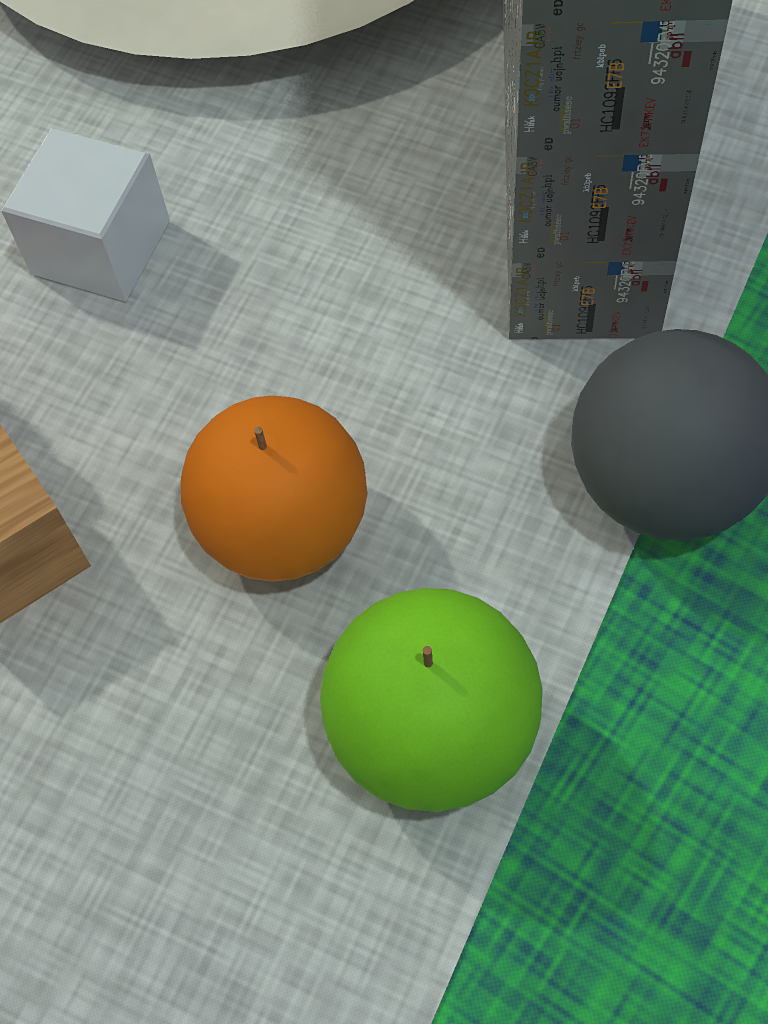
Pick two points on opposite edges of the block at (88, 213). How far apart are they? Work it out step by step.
True span ~ 5.7 cm
Edges: (13, 191), (161, 234)
Span in the image = sqrt((161 - 13)**2 + (234 - 191)**2) = 154 px
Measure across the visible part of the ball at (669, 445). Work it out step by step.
True span ~ 6.4 cm
Edges: (669, 330), (669, 539)
Span in the image = 539 - 330 = 209 px
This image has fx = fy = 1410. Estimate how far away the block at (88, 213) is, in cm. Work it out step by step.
Depth = focal length * true span / span in the image = 1410 * 5.7 / 154 = 52.2 cm
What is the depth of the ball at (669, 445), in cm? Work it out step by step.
Depth = focal length * true span / span in the image = 1410 * 6.4 / 209 = 43.2 cm
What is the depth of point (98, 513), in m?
0.485
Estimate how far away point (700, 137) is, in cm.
40.9
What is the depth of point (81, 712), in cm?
45.3
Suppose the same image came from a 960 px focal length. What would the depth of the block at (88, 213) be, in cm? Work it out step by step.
Depth = focal length * true span / span in the image = 960 * 5.7 / 154 = 35.5 cm
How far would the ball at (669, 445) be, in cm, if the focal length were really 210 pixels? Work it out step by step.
Depth = focal length * true span / span in the image = 210 * 6.4 / 209 = 6.4 cm
